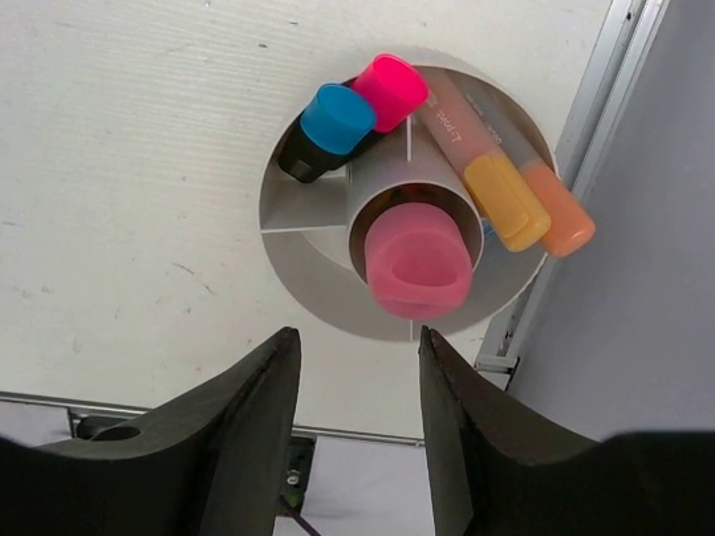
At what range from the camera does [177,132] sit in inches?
12.86

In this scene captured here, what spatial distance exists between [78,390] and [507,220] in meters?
0.377

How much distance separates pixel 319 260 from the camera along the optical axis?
0.330 metres

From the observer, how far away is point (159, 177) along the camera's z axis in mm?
340

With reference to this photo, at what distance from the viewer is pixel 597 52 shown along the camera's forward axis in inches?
12.29

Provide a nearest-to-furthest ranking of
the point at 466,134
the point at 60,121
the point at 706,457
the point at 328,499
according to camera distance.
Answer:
the point at 706,457, the point at 466,134, the point at 60,121, the point at 328,499

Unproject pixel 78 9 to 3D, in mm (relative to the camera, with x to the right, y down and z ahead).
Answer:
(-152, -141, 293)

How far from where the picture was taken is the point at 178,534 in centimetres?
6.2

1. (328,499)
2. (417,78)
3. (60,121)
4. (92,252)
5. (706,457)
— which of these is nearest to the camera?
(706,457)

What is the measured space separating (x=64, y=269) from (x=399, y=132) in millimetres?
269

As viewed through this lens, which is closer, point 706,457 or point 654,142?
point 706,457

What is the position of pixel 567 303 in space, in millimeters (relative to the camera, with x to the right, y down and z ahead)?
(167, 28, 404)

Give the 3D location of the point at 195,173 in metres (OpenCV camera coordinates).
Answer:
(-0.104, -0.061, 0.340)

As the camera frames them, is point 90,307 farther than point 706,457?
Yes

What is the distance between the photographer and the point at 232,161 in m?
0.336

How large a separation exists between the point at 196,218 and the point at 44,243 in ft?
0.354

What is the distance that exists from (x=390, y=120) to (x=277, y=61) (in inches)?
4.83

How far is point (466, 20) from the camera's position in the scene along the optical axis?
0.297 metres

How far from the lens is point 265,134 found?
0.328 meters

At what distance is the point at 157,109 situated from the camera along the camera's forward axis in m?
0.320

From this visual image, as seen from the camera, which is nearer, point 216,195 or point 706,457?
point 706,457

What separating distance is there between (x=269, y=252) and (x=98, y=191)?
0.503 feet

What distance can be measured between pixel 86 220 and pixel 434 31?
0.255 m
